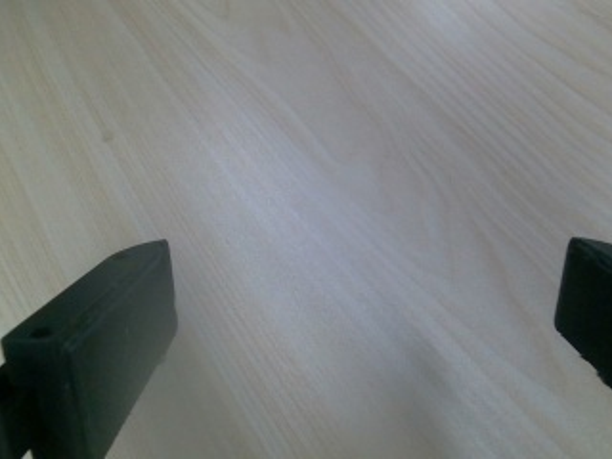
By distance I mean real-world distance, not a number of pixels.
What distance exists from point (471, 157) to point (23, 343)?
17.8 cm

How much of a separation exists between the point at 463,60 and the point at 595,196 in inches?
3.64

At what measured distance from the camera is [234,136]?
0.643 feet

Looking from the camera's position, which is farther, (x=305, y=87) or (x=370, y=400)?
(x=305, y=87)

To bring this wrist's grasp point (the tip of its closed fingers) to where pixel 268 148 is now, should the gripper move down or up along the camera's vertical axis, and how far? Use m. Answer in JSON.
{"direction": "up", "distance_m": 0.046}

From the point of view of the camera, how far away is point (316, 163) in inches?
7.40

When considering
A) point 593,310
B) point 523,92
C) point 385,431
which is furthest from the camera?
point 523,92

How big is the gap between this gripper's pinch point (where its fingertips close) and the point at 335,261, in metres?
0.06

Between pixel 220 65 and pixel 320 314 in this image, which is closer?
pixel 320 314

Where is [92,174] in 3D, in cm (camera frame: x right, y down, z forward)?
(-9.6, -2.5, 19.1)

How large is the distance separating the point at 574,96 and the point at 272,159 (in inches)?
5.97

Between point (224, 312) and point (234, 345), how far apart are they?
0.01 m

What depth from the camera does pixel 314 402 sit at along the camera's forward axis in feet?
0.49

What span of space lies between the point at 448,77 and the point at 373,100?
0.04 m

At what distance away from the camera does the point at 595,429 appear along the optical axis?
0.14 metres

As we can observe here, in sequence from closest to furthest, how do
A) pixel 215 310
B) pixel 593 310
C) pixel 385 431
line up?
pixel 593 310
pixel 385 431
pixel 215 310

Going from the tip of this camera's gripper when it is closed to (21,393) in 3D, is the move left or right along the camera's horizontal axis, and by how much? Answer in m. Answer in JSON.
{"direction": "left", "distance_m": 0.055}

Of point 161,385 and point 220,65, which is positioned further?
point 220,65

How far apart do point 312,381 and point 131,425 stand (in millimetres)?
66

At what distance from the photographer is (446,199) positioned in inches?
7.01

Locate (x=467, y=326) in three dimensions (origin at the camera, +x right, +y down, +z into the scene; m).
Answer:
(0.062, 0.037, 0.156)

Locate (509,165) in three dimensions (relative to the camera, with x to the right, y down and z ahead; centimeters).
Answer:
(9.3, -2.9, 18.3)

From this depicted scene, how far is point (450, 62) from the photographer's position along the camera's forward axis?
20.9cm

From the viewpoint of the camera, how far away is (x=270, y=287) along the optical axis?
166 mm

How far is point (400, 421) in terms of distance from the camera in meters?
0.14

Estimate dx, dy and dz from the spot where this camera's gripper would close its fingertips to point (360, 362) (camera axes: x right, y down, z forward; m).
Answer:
(0.006, 0.041, 0.041)

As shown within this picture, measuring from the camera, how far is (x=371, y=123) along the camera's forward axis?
0.642 ft
